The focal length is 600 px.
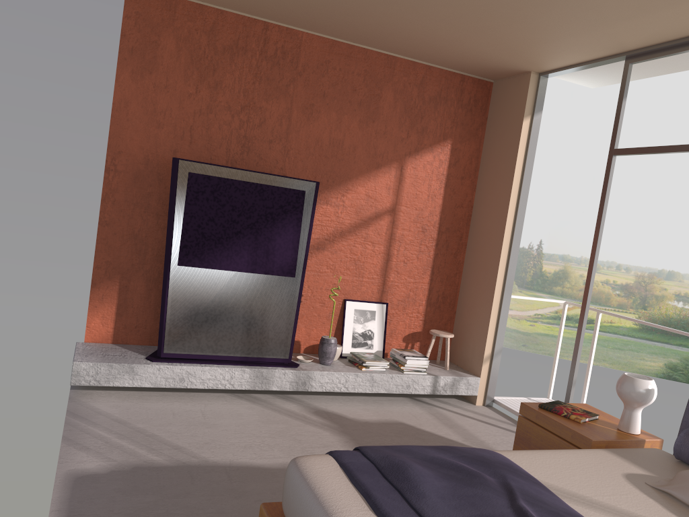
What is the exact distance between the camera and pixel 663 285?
20.4 meters

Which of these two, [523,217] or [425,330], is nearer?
[523,217]

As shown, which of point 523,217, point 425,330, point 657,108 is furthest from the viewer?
point 657,108

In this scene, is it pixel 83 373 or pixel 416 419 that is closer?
pixel 83 373

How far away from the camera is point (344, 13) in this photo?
4.65 meters

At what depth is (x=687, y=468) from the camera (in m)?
3.09

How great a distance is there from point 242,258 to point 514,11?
8.92 ft

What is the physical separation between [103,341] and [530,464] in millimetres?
3568

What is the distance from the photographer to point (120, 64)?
4.72m

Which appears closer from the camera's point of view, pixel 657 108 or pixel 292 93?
pixel 292 93

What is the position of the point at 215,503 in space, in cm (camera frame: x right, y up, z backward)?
(-68, -130, -316)

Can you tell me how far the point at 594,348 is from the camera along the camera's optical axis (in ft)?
18.3

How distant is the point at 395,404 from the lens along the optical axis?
17.5 feet

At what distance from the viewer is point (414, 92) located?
5.69 m

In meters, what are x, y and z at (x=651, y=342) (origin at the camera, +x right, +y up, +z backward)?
(10.58, -2.91, -20.55)

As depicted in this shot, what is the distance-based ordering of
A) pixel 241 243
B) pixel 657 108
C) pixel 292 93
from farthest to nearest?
pixel 657 108 → pixel 292 93 → pixel 241 243

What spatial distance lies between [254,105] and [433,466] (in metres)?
3.60

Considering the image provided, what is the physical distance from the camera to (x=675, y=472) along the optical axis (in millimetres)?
3013

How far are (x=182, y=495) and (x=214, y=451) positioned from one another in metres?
0.61

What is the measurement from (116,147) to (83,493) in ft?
9.06

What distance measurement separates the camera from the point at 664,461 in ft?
10.3

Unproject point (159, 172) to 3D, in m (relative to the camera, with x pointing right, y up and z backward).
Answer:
(-1.53, 0.71, -4.93)

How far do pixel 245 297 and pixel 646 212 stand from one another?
63.4 ft
